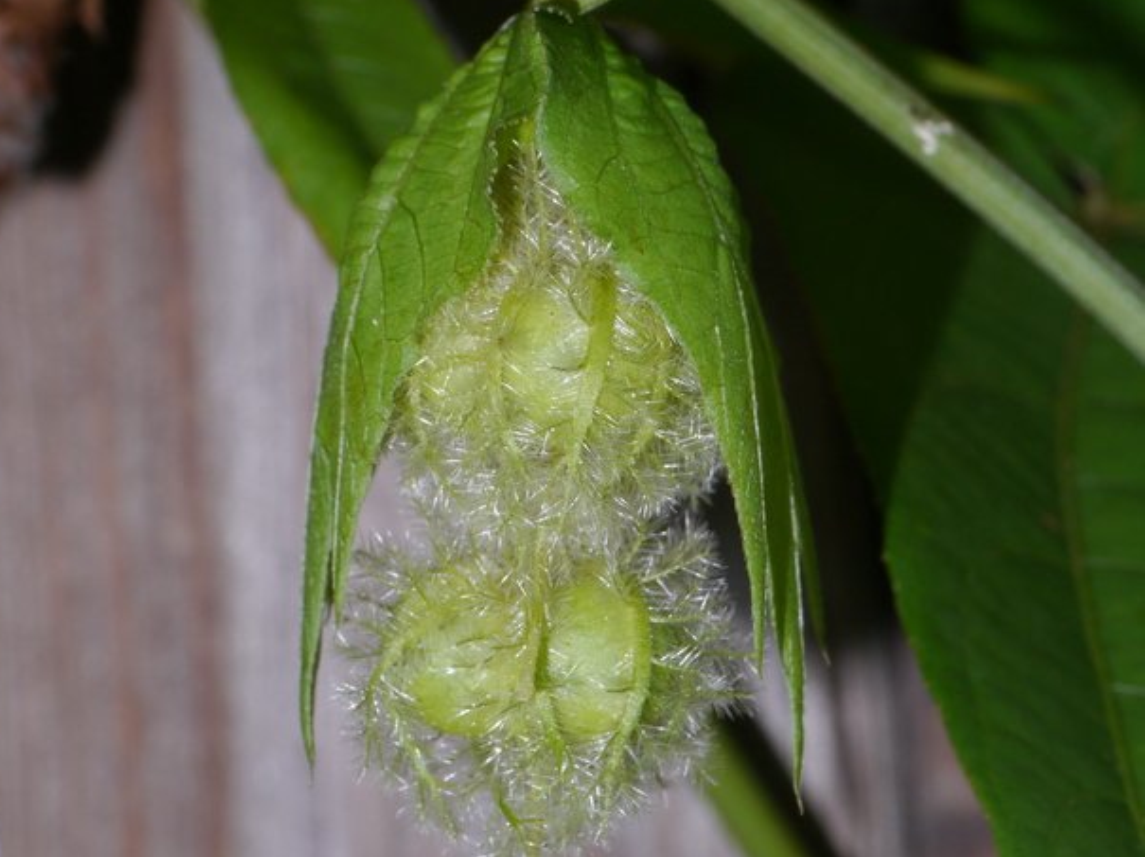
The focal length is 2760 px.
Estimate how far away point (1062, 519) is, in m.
0.155
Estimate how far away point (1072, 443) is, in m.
0.160
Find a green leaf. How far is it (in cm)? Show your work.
Position in the image: (693, 290)
Opposite edges: (587, 21), (801, 753)
Size in the image = √((801 − 587)² + (753 − 21)²) = 763 px
Physical size ≈ 3.4 cm
Depth = focal length × physical size / size in the image = 2760 × 3.4 / 763 = 12.3 cm
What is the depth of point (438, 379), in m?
0.127
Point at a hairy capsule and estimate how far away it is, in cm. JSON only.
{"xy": [546, 555], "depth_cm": 12.9}
